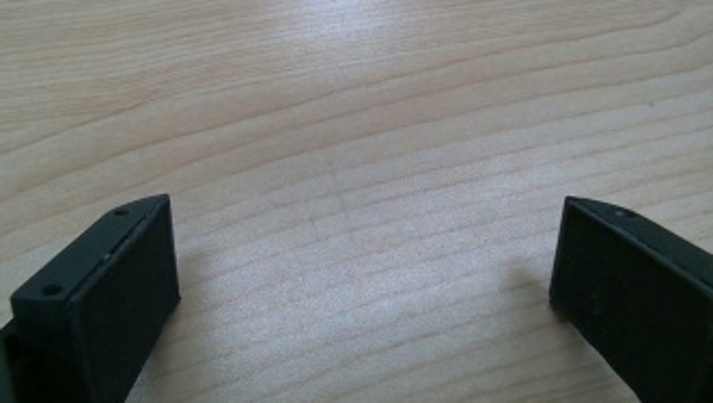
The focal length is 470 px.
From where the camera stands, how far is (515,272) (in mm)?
107

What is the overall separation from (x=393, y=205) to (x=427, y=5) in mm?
70

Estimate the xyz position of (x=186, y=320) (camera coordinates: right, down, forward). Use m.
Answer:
(-0.036, 0.025, 0.097)

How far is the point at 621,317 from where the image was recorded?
76 millimetres

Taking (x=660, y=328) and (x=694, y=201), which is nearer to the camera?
(x=660, y=328)

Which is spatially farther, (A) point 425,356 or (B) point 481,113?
(B) point 481,113

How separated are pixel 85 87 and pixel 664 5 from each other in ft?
0.574

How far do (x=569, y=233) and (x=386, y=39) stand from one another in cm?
7.9

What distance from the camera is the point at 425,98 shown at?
128 millimetres

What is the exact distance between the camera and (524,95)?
0.131 meters

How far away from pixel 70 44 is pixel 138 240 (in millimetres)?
91

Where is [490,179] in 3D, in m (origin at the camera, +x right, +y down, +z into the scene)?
(0.033, -0.005, 0.118)

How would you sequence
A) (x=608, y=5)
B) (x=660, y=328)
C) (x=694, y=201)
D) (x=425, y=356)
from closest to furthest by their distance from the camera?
(x=660, y=328) → (x=425, y=356) → (x=694, y=201) → (x=608, y=5)

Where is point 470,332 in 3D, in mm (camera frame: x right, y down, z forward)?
(24, 28, 100)

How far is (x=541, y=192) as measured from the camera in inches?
4.60

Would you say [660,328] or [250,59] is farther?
[250,59]

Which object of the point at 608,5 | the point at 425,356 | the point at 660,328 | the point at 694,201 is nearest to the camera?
the point at 660,328

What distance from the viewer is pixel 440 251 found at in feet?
0.355

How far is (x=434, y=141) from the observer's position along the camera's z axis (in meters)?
0.122

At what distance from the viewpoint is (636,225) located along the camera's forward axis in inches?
3.08

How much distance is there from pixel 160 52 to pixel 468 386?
4.61 inches

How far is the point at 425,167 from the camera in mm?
118

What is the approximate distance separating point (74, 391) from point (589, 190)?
0.114 meters
